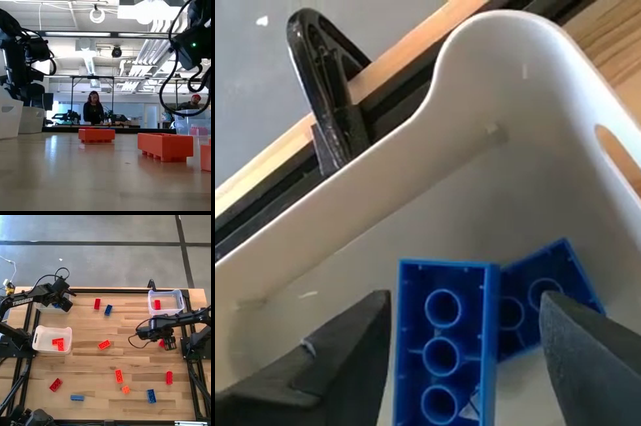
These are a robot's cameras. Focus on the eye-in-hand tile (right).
Compute the left/right, up/down and forward/back components of the move to the blue block at (444,359), in the hand frame.
0.007 m left, then 0.032 m down, then 0.024 m forward

